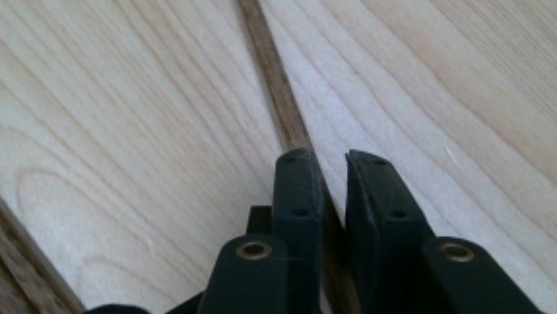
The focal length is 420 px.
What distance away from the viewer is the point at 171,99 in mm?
122

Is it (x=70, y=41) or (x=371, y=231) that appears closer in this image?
(x=371, y=231)

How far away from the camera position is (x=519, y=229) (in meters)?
0.116

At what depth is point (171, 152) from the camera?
0.383 feet

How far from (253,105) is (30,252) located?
0.225 feet

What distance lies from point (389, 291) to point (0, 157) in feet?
0.339

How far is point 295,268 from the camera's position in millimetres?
77

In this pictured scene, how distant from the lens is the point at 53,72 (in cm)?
12.3

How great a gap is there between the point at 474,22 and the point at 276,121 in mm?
77

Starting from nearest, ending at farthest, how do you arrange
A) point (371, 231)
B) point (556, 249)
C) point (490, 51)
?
point (371, 231), point (556, 249), point (490, 51)

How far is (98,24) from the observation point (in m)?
0.129

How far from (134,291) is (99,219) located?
0.068ft

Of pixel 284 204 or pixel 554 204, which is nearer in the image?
pixel 284 204

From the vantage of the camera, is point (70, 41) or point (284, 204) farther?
point (70, 41)

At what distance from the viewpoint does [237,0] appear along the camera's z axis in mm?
136

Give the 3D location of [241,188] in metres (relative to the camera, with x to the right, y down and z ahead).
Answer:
(-0.010, 0.009, 0.114)

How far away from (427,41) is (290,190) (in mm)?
82

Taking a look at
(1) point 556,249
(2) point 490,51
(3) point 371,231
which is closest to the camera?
(3) point 371,231

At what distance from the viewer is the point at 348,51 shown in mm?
132

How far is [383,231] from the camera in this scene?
0.074 meters

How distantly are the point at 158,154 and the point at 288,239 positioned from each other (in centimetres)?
5.5

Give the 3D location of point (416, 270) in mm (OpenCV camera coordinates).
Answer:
(25, 20, 74)

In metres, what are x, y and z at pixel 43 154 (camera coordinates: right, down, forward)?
(-0.062, -0.001, 0.114)
